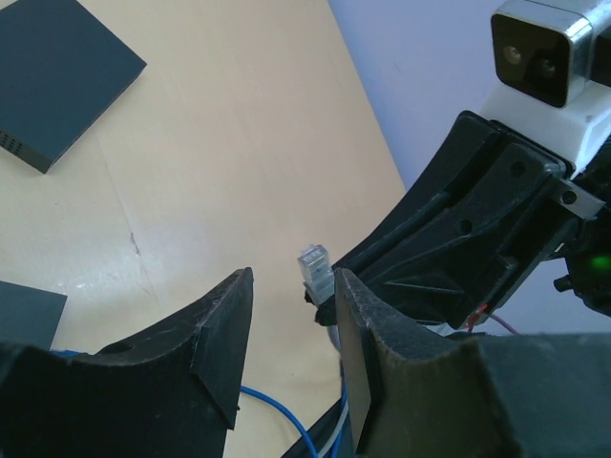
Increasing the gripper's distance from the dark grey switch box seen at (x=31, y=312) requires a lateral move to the right.
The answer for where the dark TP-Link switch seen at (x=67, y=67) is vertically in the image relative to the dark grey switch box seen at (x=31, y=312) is up.
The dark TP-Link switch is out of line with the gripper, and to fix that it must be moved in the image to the right.
